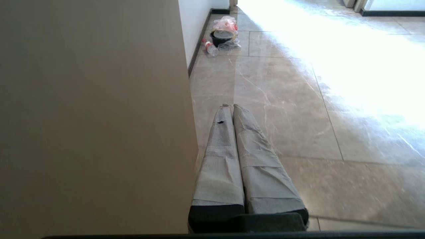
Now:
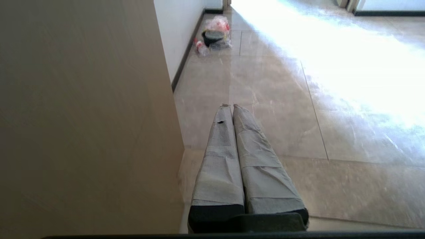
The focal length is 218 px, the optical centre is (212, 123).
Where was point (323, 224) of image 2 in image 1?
[340, 225]
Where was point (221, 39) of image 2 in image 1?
[230, 39]
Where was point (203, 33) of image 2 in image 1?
[211, 33]
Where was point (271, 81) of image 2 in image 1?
[282, 81]
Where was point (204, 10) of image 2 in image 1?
[211, 10]
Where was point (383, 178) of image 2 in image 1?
[401, 179]
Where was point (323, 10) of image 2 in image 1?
[330, 10]
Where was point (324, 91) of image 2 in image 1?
[335, 91]
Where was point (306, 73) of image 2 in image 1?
[316, 74]
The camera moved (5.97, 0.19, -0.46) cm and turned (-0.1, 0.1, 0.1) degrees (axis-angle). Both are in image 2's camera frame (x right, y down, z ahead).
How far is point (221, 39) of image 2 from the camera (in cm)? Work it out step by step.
Same point in image 1: (230, 39)
Lens distortion: small
Corrected for the turn = (230, 39) rotated by (0.1, -0.1, -0.1) degrees = (229, 39)
Disparity in x = 229 - 221 = 8 px, too small to triangulate
Depth ≈ 154.8 cm
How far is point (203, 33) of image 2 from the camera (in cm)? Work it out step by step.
Same point in image 1: (211, 33)
Lens distortion: small
Corrected for the turn = (211, 33) rotated by (0.1, -0.1, -0.1) degrees = (210, 33)
Disparity in x = 210 - 203 = 7 px, too small to triangulate
Depth ≈ 159.3 cm
